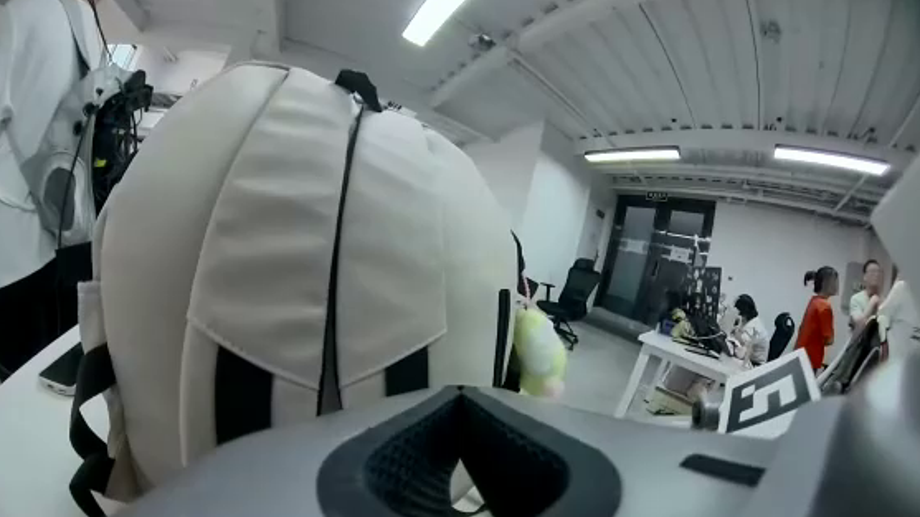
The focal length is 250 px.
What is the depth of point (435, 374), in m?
0.140
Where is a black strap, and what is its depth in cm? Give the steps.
Location: (408, 374)
Edges: (385, 376), (429, 367)
Size in pixels = sqrt((429 - 385)**2 + (376 - 367)**2) = 45 px
Real size ~ 2.5 cm
Depth = focal length * real size / size in pixels = 250 * 2.5 / 45 = 13.9 cm
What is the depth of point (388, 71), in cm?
257.3
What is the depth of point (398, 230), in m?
0.149
